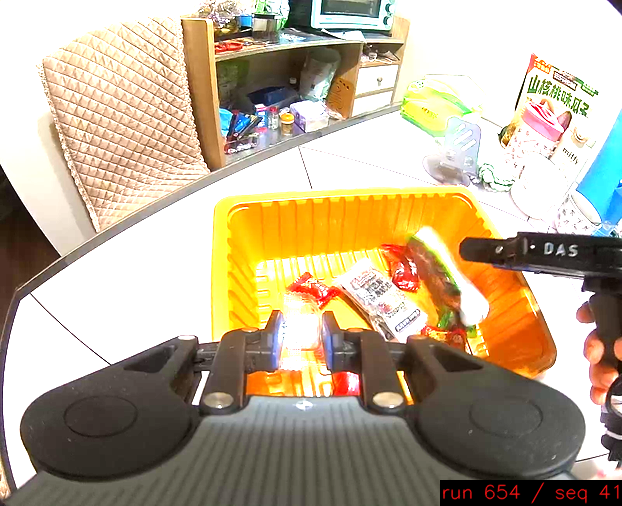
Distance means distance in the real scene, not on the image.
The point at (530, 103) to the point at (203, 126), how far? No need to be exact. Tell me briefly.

Around 88 cm, point to point.

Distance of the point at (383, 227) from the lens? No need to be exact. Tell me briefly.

Depth: 29 cm.

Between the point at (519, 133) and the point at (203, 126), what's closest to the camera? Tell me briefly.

I'd say the point at (519, 133).

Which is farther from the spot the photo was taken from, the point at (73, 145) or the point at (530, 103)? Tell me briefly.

The point at (73, 145) is the farther one.

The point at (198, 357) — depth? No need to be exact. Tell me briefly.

It's 9 cm away.

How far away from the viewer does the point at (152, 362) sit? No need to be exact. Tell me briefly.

It's roughly 8 cm from the lens.

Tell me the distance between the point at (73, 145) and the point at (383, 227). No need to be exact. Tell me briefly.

84 cm or so.

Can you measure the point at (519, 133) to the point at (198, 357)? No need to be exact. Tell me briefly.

Just about 59 cm.

